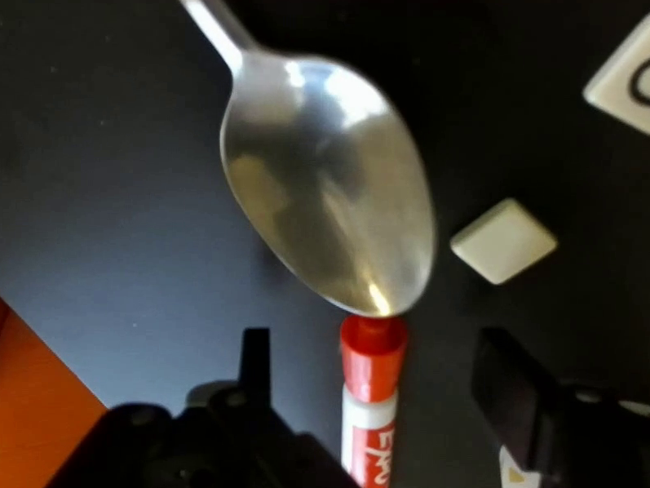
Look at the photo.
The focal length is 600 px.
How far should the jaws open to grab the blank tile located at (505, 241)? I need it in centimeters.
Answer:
1.9 centimeters
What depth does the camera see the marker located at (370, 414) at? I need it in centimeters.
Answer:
18.4 centimeters
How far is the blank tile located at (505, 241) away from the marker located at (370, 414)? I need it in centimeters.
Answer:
6.7 centimeters
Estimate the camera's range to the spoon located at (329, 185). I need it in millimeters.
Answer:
132 millimeters
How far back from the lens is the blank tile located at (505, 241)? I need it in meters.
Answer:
0.149 meters
